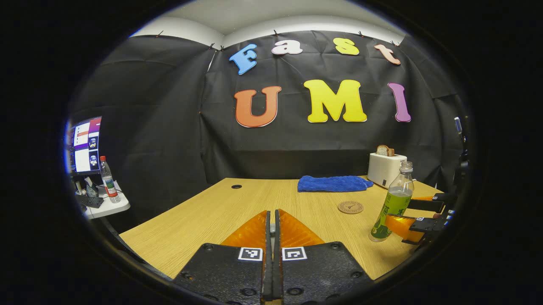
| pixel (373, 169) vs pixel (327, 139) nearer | Pixel (373, 169). |
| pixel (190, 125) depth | 796 mm. |
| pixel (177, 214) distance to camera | 322 mm. |
